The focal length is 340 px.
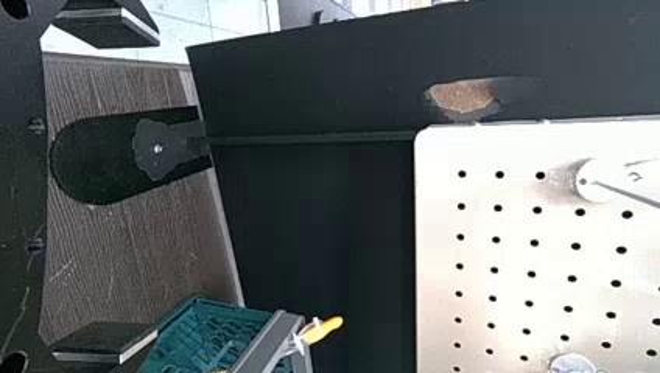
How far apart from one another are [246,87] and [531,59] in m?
0.28

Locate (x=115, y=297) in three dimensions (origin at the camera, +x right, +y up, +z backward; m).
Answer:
(-0.208, -0.109, -0.324)

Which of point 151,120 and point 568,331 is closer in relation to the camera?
point 568,331

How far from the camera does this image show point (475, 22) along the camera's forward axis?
273 millimetres

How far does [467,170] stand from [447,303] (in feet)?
0.43

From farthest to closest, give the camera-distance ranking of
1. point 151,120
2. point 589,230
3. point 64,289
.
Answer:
1. point 151,120
2. point 64,289
3. point 589,230

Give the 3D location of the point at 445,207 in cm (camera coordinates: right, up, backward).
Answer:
(10.2, -2.0, -29.6)

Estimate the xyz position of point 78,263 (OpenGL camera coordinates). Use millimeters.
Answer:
(-221, -69, -292)

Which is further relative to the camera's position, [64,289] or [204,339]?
[204,339]

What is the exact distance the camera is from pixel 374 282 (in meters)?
0.39

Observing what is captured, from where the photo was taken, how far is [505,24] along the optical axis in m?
0.27

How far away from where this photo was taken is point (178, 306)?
0.39m

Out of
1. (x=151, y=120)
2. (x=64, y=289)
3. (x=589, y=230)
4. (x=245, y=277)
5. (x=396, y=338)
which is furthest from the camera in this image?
(x=245, y=277)

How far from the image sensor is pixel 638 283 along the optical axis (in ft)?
0.84

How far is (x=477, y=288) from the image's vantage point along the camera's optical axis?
30.5 cm

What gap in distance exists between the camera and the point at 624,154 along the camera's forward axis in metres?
0.24

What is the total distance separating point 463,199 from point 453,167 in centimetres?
3.0

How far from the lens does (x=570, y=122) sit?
0.25 m

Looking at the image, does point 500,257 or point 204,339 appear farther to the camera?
point 204,339

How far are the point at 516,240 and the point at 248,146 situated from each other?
0.30 metres

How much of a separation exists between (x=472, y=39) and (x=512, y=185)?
125 millimetres

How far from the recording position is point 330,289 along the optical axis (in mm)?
424

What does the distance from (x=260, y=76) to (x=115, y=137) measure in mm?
154
